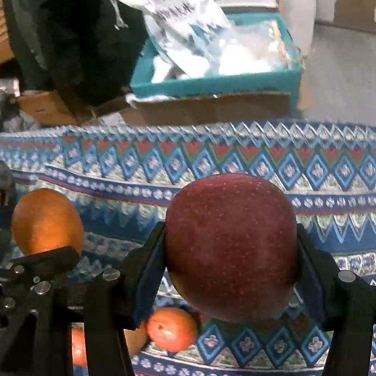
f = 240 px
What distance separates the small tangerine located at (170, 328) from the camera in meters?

About 0.197 m.

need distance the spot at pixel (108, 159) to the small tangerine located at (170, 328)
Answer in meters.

About 0.245 m.

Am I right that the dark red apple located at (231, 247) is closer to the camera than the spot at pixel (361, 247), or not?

Yes.

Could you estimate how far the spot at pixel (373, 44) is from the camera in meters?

About 0.927 m.

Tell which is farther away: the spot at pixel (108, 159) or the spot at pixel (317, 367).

The spot at pixel (108, 159).

